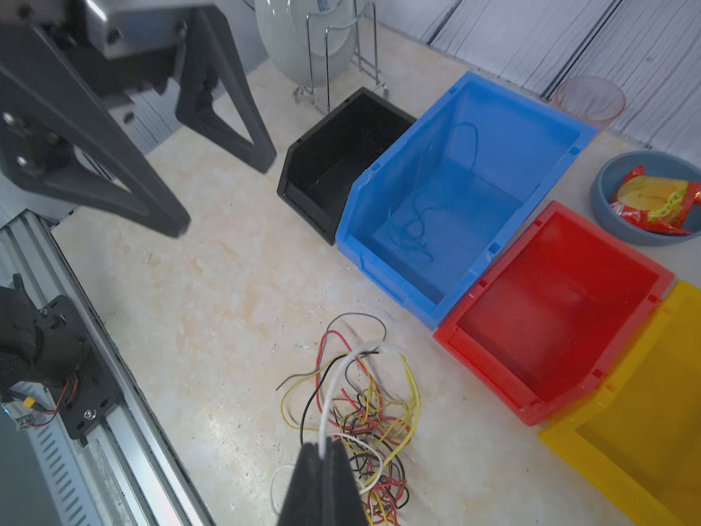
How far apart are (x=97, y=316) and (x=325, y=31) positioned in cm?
50.5

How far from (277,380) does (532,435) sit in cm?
28.2

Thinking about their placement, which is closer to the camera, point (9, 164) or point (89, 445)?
point (9, 164)

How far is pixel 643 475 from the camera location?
29.7cm

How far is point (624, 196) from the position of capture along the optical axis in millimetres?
385

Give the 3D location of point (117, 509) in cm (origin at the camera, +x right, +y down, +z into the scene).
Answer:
(-26.6, 26.1, 29.5)

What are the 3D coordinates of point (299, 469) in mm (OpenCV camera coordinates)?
(-14, 52, 75)

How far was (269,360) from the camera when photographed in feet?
1.17

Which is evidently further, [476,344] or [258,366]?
[258,366]

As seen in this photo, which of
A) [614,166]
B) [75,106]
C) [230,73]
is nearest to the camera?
[75,106]

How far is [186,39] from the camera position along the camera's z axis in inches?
5.97

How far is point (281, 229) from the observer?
17.03 inches

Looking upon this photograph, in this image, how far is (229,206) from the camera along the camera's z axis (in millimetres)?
456

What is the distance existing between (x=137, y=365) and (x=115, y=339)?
5.5 centimetres

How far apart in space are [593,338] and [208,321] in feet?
1.44

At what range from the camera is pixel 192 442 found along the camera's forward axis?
0.32m

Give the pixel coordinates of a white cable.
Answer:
(330, 398)

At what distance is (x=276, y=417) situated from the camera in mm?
332
